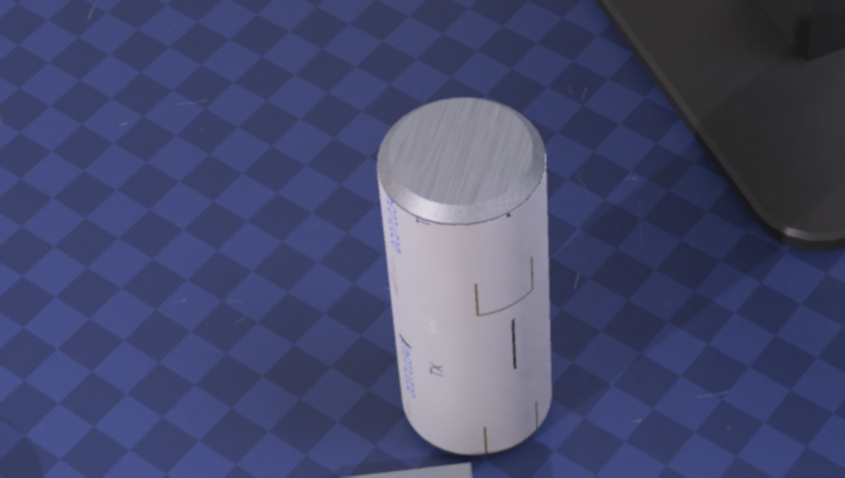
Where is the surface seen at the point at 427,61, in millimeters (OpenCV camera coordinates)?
(2, -72, 937)

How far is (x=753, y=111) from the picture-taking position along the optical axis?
896mm

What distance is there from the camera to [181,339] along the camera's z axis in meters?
0.85

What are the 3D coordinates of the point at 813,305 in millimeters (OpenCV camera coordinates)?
(143, 24, 847)

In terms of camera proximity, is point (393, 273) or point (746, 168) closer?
point (393, 273)

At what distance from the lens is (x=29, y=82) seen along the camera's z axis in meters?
0.94

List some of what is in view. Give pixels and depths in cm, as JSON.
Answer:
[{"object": "can", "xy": [468, 272], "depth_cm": 72.9}]

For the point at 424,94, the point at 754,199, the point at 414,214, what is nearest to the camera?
the point at 414,214

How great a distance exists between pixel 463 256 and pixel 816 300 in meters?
0.18

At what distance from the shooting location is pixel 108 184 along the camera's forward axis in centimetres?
90.4

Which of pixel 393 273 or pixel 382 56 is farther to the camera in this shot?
pixel 382 56

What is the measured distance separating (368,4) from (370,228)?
0.12 metres

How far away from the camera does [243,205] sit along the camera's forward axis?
0.89 m

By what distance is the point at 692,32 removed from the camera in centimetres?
92.5

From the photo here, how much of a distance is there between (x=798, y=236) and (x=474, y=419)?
0.497 ft

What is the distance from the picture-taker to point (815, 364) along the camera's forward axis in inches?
32.65

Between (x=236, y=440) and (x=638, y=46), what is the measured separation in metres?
0.23

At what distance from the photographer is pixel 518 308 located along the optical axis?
75.2 centimetres
